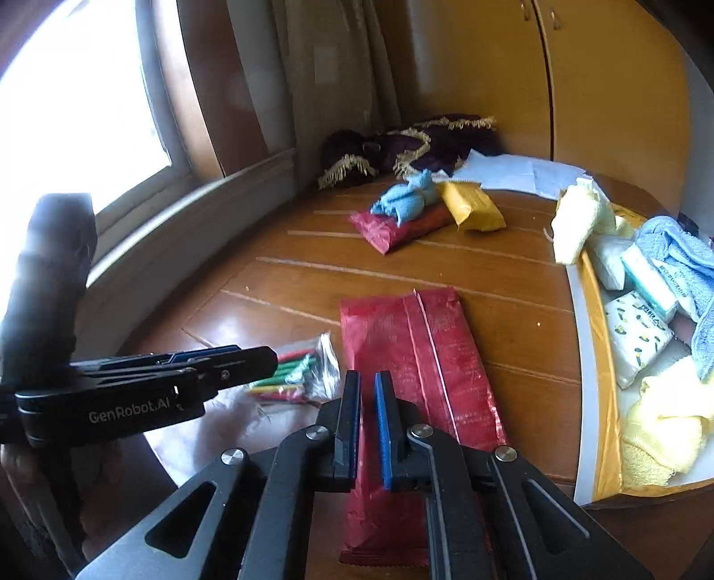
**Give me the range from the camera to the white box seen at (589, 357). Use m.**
About 0.134 m

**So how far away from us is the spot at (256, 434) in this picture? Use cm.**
About 15.2 cm

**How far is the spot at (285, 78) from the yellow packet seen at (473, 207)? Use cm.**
About 43.4 cm

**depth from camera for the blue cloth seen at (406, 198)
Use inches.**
About 10.5 in

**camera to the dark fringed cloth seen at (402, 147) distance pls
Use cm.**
About 45.4 cm

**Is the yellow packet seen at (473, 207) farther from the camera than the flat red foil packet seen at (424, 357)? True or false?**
True

